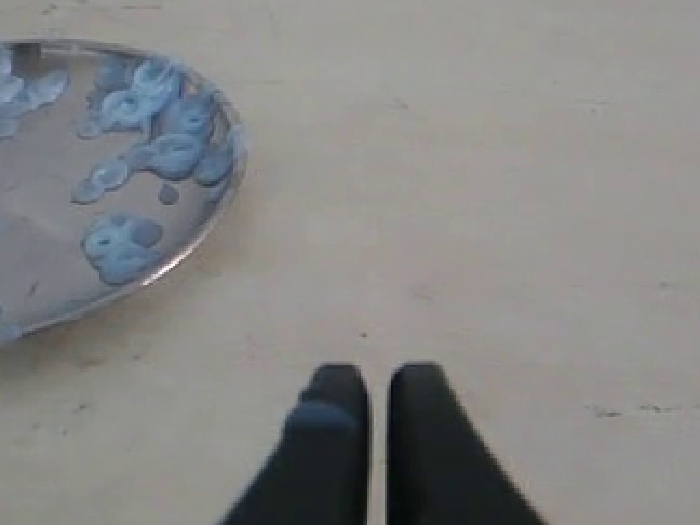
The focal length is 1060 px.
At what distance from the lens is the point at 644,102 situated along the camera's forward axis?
49.4cm

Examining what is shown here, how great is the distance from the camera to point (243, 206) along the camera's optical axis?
17.49 inches

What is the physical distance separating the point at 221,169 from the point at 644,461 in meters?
0.206

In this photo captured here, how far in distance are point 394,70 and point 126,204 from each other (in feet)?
0.511

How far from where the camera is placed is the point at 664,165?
0.455 meters

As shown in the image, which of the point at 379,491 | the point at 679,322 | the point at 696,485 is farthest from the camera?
the point at 679,322

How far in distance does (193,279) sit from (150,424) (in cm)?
7.1

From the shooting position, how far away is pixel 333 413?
4.09 inches

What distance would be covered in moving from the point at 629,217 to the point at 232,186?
16.1 centimetres

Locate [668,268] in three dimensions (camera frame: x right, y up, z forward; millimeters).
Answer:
(122, -2, 405)

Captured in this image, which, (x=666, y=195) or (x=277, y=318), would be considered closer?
(x=277, y=318)

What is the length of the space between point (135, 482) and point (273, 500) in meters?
0.262

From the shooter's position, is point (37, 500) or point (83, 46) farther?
point (83, 46)

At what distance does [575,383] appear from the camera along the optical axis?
363 mm

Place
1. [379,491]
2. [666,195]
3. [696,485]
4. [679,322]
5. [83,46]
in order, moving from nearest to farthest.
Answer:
1. [379,491]
2. [696,485]
3. [679,322]
4. [666,195]
5. [83,46]

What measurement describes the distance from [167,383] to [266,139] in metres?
0.148

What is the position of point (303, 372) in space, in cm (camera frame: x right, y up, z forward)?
(-1.6, -3.7, 37.2)

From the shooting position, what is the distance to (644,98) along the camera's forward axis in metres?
0.497

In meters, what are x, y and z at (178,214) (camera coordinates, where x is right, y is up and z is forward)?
(-0.069, 0.019, 0.432)

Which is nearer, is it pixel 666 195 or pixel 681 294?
pixel 681 294

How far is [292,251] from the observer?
421 mm

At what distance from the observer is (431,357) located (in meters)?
0.375

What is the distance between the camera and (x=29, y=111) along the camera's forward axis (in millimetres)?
497
